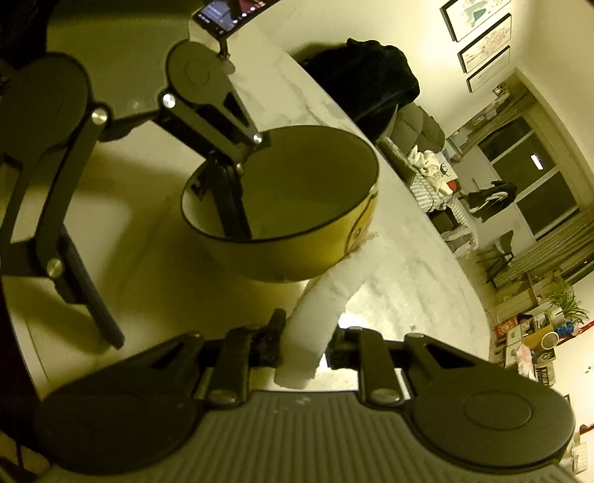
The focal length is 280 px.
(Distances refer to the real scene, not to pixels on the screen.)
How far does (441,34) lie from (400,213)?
1.621 m

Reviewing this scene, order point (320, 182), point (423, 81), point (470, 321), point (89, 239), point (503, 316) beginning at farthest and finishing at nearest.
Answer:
1. point (503, 316)
2. point (423, 81)
3. point (470, 321)
4. point (320, 182)
5. point (89, 239)

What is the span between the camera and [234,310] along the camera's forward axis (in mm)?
173

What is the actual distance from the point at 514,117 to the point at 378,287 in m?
4.573

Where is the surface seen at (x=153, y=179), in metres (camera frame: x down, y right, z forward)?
(-0.050, -0.112, 0.176)

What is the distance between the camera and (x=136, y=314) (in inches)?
5.07

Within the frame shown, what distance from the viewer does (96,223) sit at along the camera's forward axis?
0.435 ft

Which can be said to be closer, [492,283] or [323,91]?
[323,91]

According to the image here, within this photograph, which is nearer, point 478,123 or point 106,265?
point 106,265

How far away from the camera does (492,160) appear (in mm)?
3522

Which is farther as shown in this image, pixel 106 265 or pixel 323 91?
pixel 323 91

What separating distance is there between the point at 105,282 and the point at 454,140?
14.361 ft

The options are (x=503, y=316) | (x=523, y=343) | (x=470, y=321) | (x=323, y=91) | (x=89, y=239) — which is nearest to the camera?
(x=89, y=239)

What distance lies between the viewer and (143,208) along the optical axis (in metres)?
0.161

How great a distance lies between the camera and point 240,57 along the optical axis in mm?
359

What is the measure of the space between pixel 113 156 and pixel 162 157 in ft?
0.137

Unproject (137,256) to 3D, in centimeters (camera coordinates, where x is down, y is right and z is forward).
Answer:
(0.5, -10.2, 14.5)

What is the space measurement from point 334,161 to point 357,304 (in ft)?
0.426

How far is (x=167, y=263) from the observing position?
0.518 feet

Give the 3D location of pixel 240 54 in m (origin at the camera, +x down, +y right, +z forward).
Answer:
(-0.320, -0.108, 0.366)

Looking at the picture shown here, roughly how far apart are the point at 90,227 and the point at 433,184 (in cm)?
252.7

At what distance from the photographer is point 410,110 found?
1.838 metres

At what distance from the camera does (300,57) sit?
101.1 centimetres
